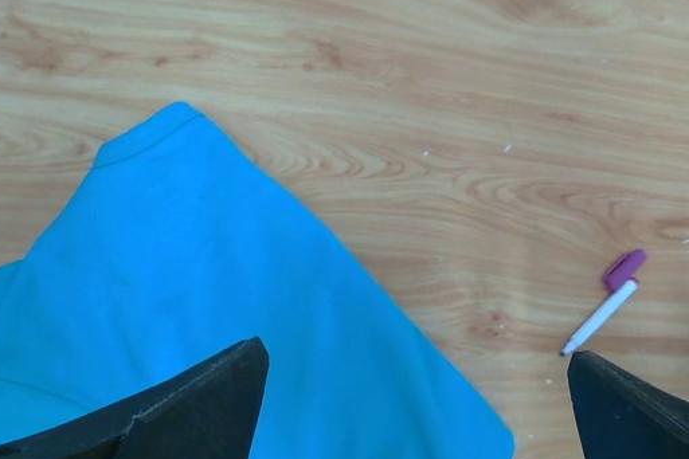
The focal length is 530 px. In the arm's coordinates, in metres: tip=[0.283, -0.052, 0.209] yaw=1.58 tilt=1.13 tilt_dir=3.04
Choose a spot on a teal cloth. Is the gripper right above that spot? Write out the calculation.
Teal cloth: pixel (177, 257)
Where the gripper would land: (352, 386)
Gap right in the picture ≈ -0.103 m
Gap up in the picture ≈ 0.068 m
Picture right, in the arm's axes = (cos(yaw), sin(yaw)) = (cos(1.58), sin(1.58)) = (-0.009, 1.000)
Picture up, in the arm's axes = (-sin(yaw), cos(yaw)) = (-1.000, -0.009)
Move = gap right × picture right + gap up × picture up = -0.103 × (-0.009, 1.000) + 0.068 × (-1.000, -0.009) = (-0.067, -0.104) m
Goal = tip + move = (0.283, -0.052) + (-0.067, -0.104) = (0.216, -0.156) m
Length of the move = √((-0.067)² + (-0.104)²) = 0.124 m
Lined up (within 0.02 m)? 0.124 ≥ 0.02, so no
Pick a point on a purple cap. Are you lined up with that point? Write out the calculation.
Purple cap: pixel (622, 270)
Where the gripper would land: (352, 386)
Gap right in the picture ≈ 0.197 m
Gap up in the picture ≈ 0.092 m
Picture right, in the arm's axes = (cos(yaw), sin(yaw)) = (cos(1.58), sin(1.58)) = (-0.009, 1.000)
Picture up, in the arm's axes = (-sin(yaw), cos(yaw)) = (-1.000, -0.009)
Move = gap right × picture right + gap up × picture up = 0.197 × (-0.009, 1.000) + 0.092 × (-1.000, -0.009) = (-0.094, 0.196) m
Goal = tip + move = (0.283, -0.052) + (-0.094, 0.196) = (0.189, 0.144) m
Length of the move = √((-0.094)² + 0.196²) = 0.217 m
Lined up (within 0.02 m)? 0.217 ≥ 0.02, so no
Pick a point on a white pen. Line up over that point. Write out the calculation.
White pen: pixel (617, 298)
Where the gripper would land: (352, 386)
Gap right in the picture ≈ 0.192 m
Gap up in the picture ≈ 0.070 m
Picture right, in the arm's axes = (cos(yaw), sin(yaw)) = (cos(1.58), sin(1.58)) = (-0.009, 1.000)
Picture up, in the arm's axes = (-sin(yaw), cos(yaw)) = (-1.000, -0.009)
Move = gap right × picture right + gap up × picture up = 0.192 × (-0.009, 1.000) + 0.070 × (-1.000, -0.009) = (-0.072, 0.191) m
Goal = tip + move = (0.283, -0.052) + (-0.072, 0.191) = (0.211, 0.139) m
Length of the move = √((-0.072)² + 0.191²) = 0.204 m
Lined up before moving (within 0.02 m)? 0.204 ≥ 0.02, so no
